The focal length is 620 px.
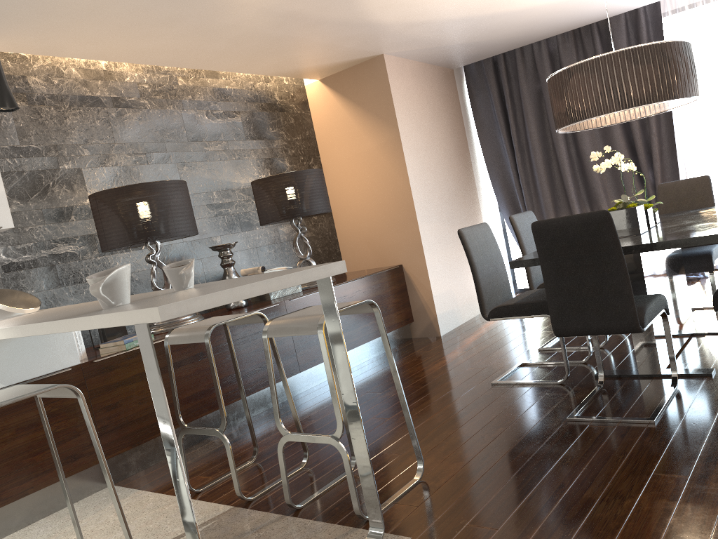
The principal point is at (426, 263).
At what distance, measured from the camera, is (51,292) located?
3.82 metres

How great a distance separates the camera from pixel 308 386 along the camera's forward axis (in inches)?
179

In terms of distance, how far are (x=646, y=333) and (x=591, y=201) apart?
3152mm

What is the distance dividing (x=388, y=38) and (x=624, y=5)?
211 cm

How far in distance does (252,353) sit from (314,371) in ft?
2.03

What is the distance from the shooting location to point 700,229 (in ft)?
9.68

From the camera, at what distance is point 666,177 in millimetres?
5929

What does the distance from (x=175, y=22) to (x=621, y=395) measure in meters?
3.30

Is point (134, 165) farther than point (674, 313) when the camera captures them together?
Yes

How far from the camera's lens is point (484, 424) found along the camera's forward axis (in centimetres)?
310

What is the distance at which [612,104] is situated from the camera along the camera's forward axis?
320 cm

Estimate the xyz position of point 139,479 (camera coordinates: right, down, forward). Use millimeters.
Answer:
(-1556, 1168, 3333)

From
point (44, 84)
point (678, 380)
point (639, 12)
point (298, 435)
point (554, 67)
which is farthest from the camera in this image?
point (554, 67)

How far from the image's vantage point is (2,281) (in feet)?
11.8

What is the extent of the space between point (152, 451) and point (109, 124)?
7.33 ft

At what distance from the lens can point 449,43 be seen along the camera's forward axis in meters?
5.40

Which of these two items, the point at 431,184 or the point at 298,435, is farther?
the point at 431,184

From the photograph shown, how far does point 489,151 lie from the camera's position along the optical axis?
6.72 m

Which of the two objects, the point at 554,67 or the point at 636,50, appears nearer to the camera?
the point at 636,50

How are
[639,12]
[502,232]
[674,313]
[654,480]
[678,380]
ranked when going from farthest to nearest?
[502,232] > [639,12] > [674,313] > [678,380] > [654,480]

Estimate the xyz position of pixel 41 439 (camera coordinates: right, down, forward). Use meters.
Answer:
(-1.90, 0.87, 3.04)

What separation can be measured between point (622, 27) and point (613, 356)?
11.4ft

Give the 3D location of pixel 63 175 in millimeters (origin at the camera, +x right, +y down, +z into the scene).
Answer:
(-2330, -561, 3956)
